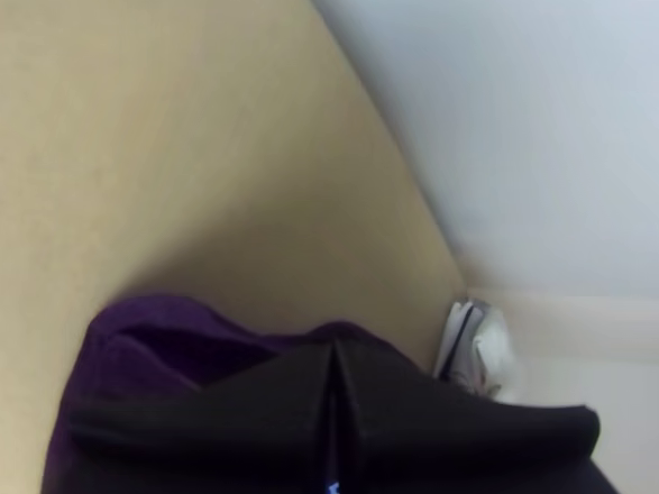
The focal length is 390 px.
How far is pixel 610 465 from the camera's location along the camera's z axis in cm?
132.2

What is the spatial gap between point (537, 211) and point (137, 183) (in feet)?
2.611

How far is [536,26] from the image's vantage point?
39.8cm

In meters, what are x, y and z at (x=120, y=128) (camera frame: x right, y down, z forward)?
(-0.111, -0.063, 0.177)

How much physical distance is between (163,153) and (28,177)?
3.22 inches

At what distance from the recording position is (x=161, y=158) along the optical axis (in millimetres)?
201

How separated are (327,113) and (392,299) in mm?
244

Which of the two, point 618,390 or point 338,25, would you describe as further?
point 618,390

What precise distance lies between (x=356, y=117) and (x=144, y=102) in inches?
9.40

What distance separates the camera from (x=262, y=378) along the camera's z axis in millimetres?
66

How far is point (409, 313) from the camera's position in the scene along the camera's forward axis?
0.522 meters

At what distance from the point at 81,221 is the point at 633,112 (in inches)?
26.99

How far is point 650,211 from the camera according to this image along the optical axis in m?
0.606

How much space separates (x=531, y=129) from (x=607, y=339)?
49.24 inches

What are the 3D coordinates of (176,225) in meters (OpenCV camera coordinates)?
(-0.089, -0.013, 0.214)

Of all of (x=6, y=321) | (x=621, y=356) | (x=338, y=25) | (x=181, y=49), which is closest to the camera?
(x=6, y=321)

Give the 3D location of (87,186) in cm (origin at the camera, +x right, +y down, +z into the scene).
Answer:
(-12.1, -3.0, 16.5)

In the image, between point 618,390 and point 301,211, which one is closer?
point 301,211

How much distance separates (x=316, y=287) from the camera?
335mm

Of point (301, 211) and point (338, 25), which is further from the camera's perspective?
point (338, 25)

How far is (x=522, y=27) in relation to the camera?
40.9cm

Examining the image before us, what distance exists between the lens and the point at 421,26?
1.536 feet

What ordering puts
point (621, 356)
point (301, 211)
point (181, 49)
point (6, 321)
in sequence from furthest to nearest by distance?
point (621, 356), point (301, 211), point (181, 49), point (6, 321)
